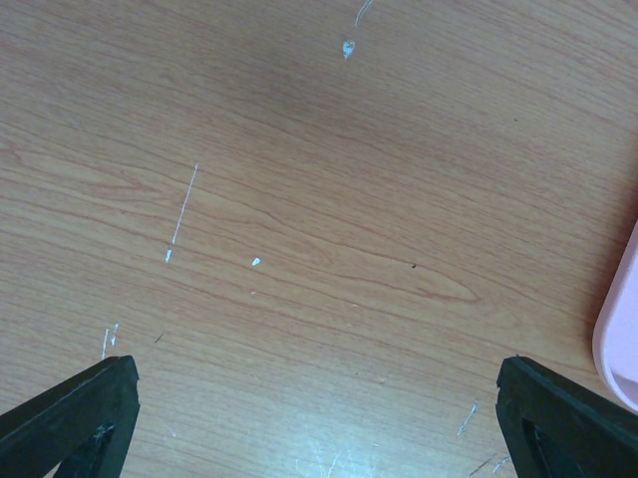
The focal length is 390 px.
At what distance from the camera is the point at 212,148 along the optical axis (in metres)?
0.178

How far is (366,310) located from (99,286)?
0.124 m

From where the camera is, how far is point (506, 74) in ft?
0.604

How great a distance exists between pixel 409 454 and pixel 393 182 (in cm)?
13.3

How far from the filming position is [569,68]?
186mm

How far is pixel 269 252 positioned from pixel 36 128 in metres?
0.118

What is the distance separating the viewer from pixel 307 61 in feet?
0.586

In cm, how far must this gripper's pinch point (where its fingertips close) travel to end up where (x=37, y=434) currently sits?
5.6

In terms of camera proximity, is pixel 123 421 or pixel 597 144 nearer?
pixel 123 421

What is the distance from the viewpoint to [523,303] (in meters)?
0.189

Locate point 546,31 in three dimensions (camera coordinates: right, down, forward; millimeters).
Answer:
(111, -100, 184)

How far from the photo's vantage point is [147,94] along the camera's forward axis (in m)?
0.175

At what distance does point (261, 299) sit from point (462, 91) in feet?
0.447

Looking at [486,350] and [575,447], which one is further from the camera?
[486,350]

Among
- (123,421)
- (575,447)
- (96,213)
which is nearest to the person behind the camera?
(575,447)

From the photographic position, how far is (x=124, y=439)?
89 millimetres

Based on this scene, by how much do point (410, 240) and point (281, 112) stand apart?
0.085 meters

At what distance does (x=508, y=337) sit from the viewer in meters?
0.190

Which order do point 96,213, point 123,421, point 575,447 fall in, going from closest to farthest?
point 575,447 → point 123,421 → point 96,213

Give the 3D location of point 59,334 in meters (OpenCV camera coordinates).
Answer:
(-0.118, 0.043, 0.177)

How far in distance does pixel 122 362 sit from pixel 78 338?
4.41 inches

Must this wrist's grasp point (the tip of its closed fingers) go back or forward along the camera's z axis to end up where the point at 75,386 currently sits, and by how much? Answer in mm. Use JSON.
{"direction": "back", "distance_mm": 21}

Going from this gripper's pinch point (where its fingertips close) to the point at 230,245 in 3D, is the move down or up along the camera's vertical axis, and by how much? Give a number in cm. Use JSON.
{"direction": "up", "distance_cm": 3.2}

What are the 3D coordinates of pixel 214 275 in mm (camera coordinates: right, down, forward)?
(-46, 16, 180)

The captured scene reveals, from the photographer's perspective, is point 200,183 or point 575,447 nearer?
point 575,447

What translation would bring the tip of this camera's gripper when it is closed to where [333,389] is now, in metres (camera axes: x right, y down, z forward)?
(0.008, 0.037, 0.091)

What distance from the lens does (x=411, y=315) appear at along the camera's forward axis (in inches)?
7.34
